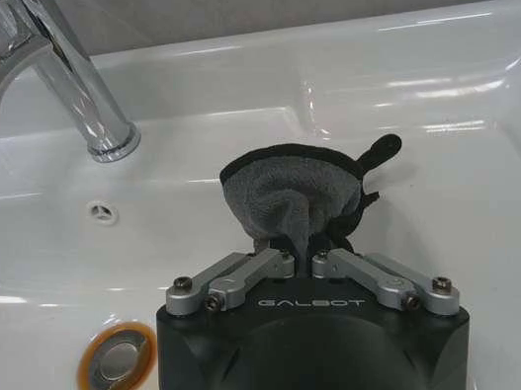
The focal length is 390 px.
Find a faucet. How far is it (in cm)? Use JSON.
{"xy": [43, 43], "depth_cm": 28.9}
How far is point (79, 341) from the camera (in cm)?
36.9
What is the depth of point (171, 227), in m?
0.354
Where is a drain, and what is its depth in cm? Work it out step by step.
Location: (102, 212)
Endpoints: (86, 208), (116, 218)
Size in the image = √((116 - 86)² + (218 - 208)²) = 32 px
True size ≈ 2.9 cm
Distance from the camera = focal length × true size / size in the image = 390 × 2.9 / 32 = 35.3 cm
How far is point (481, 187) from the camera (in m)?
0.264
